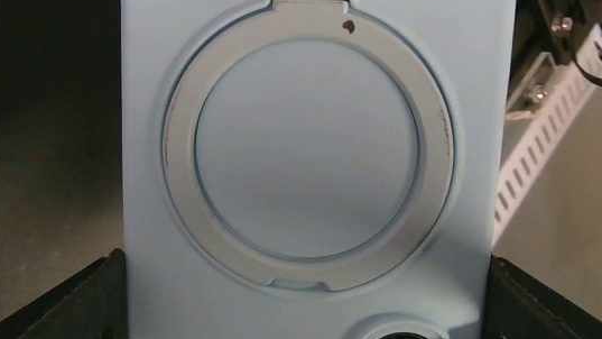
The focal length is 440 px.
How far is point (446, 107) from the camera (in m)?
0.082
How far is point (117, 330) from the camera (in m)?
0.088
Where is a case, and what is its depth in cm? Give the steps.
Location: (320, 81)
Edges: (123, 125), (501, 125)
Size in the image = 501 - 123 = 378 px
True size ≈ 7.3 cm
Distance = focal length * true size / size in the image = 440 * 7.3 / 378 = 8.5 cm
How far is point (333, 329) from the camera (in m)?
0.087
